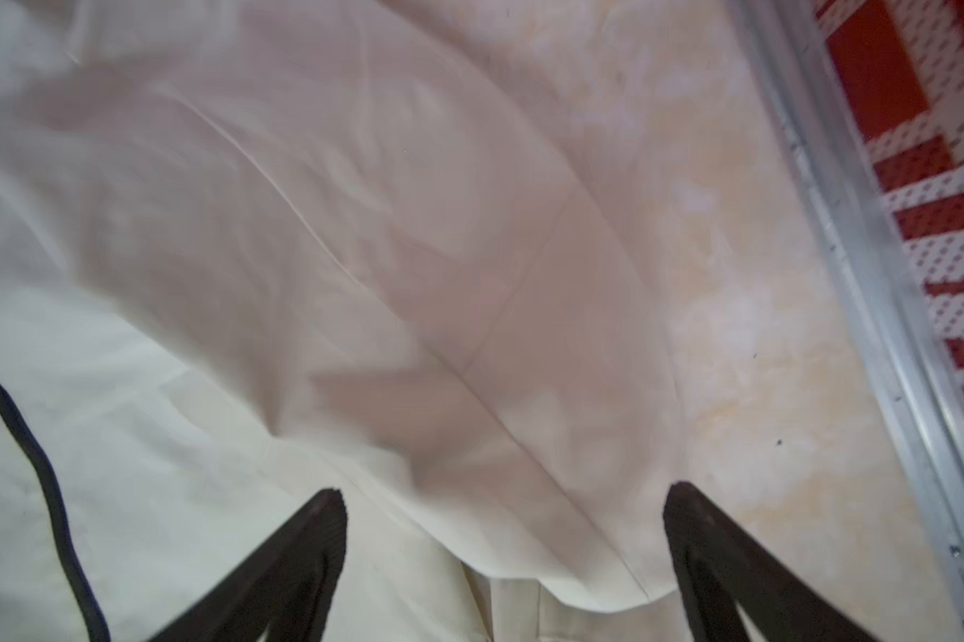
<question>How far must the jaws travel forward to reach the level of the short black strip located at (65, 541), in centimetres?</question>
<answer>7.8 centimetres or so.</answer>
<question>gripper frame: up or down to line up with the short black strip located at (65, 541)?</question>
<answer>It's down.</answer>
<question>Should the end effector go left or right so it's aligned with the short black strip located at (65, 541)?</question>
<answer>Left!</answer>
